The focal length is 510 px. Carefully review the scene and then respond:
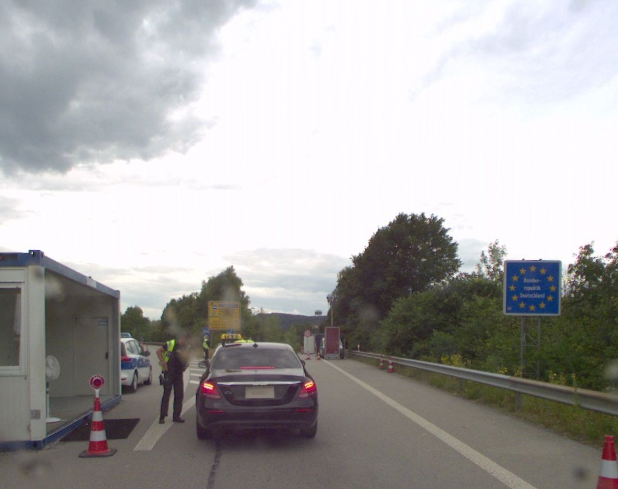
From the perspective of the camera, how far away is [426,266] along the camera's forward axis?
42.6m

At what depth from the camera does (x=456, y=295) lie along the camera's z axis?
24721mm

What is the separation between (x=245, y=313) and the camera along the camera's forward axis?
63834 millimetres

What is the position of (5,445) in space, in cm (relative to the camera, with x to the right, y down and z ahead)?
(-427, 274, 651)

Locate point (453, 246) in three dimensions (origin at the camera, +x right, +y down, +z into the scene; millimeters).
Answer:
(12450, 406, 46310)

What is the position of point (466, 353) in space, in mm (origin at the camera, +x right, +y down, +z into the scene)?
(6150, 4289, 20259)

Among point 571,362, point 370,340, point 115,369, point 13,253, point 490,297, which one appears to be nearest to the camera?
point 13,253

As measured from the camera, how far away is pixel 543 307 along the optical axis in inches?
567

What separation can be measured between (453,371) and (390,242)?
28405 mm

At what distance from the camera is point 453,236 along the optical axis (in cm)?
4522

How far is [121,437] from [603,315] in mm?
13343

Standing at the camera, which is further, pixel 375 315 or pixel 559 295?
pixel 375 315

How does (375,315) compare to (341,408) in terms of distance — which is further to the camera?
(375,315)

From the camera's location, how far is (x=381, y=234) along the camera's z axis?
43787 millimetres

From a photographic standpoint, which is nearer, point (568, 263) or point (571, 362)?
point (571, 362)

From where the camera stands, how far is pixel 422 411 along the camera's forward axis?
10.5 metres

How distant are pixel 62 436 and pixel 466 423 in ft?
22.7

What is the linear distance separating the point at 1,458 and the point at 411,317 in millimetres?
21535

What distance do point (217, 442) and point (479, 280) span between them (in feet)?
71.4

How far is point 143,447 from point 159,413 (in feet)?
11.1

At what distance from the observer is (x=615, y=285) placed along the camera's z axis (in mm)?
17814

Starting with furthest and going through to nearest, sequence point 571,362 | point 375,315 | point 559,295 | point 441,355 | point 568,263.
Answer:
point 375,315, point 441,355, point 559,295, point 568,263, point 571,362

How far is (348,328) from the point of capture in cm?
5955
